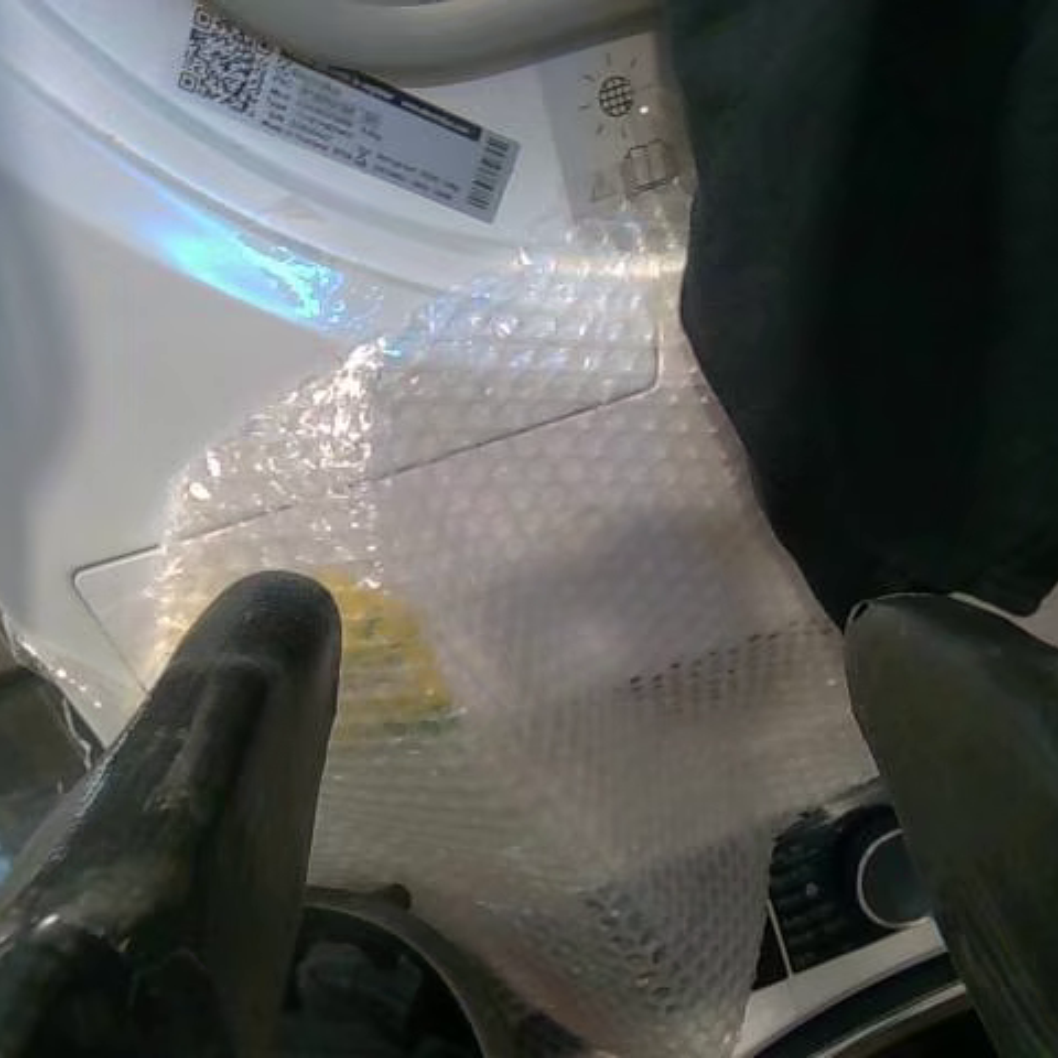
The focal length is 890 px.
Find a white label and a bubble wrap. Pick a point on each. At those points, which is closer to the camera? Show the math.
White label: pixel (333, 111), depth ~ 21.9 cm
Bubble wrap: pixel (591, 688), depth ~ 28.0 cm
Compare the depths: 21.9 < 28.0
Closer: white label
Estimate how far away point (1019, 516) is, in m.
0.228
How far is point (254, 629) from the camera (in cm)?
8.1
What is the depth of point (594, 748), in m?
0.292
